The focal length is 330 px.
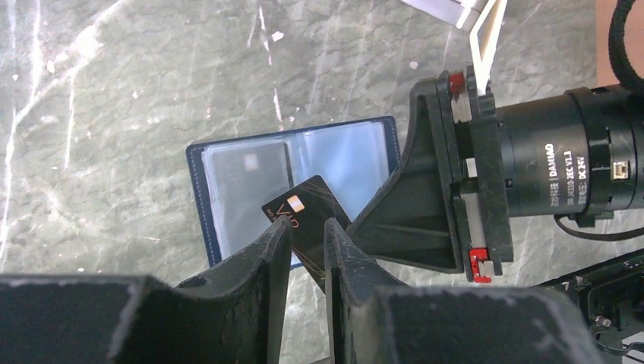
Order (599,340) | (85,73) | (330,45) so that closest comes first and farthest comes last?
(85,73) → (330,45) → (599,340)

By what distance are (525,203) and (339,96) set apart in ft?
0.499

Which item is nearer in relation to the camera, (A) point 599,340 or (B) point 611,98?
(B) point 611,98

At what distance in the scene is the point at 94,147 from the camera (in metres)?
0.212

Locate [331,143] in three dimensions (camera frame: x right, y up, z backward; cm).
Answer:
(0.8, 3.0, -24.6)

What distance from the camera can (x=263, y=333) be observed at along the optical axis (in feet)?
0.261

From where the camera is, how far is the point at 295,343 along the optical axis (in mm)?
260

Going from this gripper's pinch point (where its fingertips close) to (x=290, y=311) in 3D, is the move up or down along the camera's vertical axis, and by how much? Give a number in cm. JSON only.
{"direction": "down", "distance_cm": 8.2}

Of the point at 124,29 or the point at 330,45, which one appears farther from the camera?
the point at 330,45

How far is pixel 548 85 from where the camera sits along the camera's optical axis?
0.307m

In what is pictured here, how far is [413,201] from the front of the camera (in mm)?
183

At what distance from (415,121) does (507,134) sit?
4.0 cm

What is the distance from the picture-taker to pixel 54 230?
8.25 inches

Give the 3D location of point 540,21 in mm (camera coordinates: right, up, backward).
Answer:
(202, 150, -299)

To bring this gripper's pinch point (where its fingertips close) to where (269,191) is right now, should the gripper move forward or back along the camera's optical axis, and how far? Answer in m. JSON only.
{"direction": "forward", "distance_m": 0.090}

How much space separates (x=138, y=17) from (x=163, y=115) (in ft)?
0.213

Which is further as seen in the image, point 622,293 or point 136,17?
point 622,293

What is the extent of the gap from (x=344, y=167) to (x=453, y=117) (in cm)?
11.3

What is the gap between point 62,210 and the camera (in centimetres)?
21.0

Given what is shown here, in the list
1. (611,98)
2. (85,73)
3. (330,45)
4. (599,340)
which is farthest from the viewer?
(599,340)

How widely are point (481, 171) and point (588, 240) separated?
295mm

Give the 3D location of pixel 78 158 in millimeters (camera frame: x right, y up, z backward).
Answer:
(-157, 16, -210)

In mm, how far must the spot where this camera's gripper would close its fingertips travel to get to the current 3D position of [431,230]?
74

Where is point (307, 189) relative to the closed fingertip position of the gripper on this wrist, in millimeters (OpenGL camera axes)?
(-4, 13, -83)

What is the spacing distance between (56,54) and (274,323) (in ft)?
0.727

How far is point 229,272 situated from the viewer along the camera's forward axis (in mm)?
83

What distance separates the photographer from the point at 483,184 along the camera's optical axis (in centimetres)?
14.1
